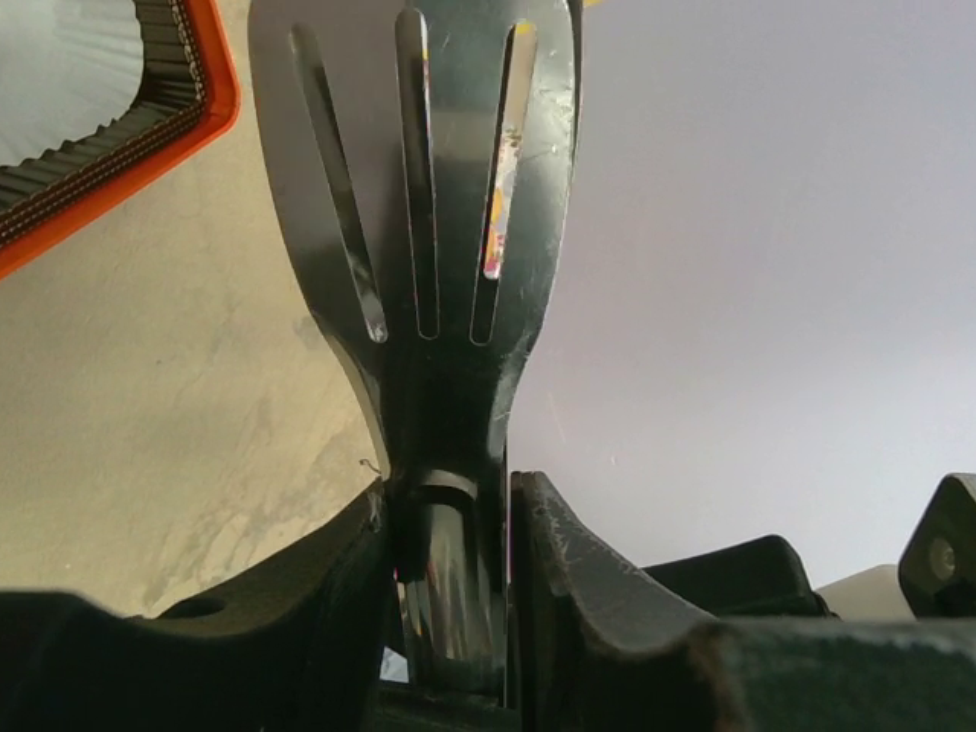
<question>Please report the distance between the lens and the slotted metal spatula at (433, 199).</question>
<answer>9.6 cm</answer>
